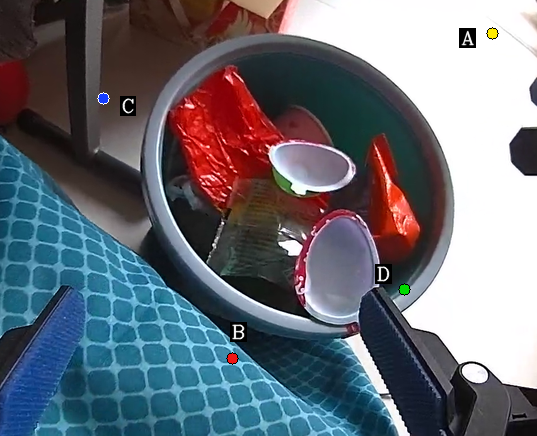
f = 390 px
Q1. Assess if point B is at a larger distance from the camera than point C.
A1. No

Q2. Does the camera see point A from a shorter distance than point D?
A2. No

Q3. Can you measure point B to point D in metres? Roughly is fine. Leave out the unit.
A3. 0.13

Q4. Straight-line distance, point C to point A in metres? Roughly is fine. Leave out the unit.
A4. 1.49

